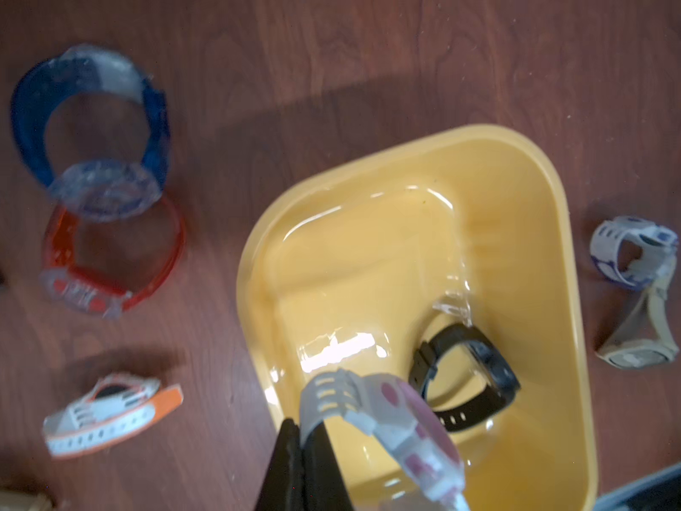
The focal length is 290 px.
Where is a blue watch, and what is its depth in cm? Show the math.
Location: (107, 190)
Edge pixels: (43, 185), (149, 79)
Size in pixels = sqrt((149 - 43)**2 + (185 - 79)**2) = 150 px
True size ~ 7.5 cm
Distance from the camera = focal length * true size / size in pixels = 290 * 7.5 / 150 = 14.5 cm
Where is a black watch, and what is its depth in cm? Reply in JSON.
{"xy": [495, 398], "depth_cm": 19.4}
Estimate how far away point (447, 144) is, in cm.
13.2
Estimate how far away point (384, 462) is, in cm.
21.8
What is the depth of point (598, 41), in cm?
19.9
